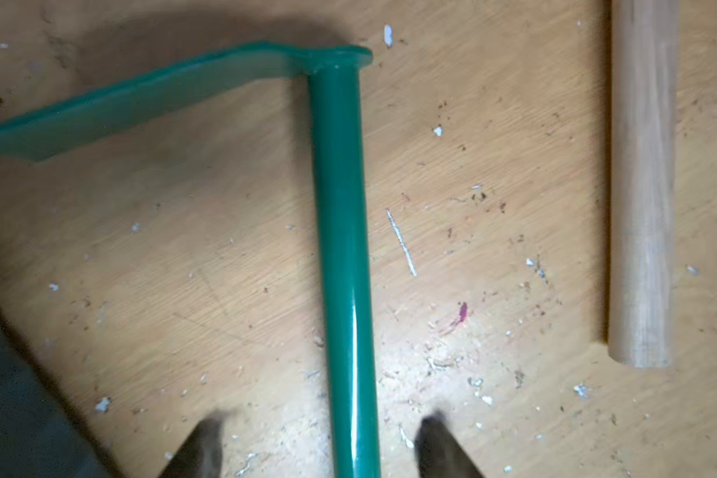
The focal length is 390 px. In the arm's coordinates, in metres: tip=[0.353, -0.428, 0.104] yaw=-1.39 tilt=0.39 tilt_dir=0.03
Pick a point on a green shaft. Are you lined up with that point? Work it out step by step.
Green shaft: at (334, 84)
Going straight down, the gripper lands at: (296, 314)
Gap right in the image ≈ 0.014 m
Gap up in the image ≈ 0.092 m
Image right, in the arm's axes = (cos(yaw), sin(yaw)) = (cos(-1.39), sin(-1.39)) = (0.180, -0.984)
Image up, in the arm's axes = (-sin(yaw), cos(yaw)) = (0.984, 0.180)
Move = gap right × image right + gap up × image up = 0.014 × (0.180, -0.984) + 0.092 × (0.984, 0.180) = (0.093, 0.003) m
Goal = tip + move = (0.353, -0.428) + (0.093, 0.003) = (0.446, -0.425) m
Length of the move = √(0.093² + 0.003²) = 0.093 m
Lined up (within 0.02 m)? 0.093 ≥ 0.02, so no
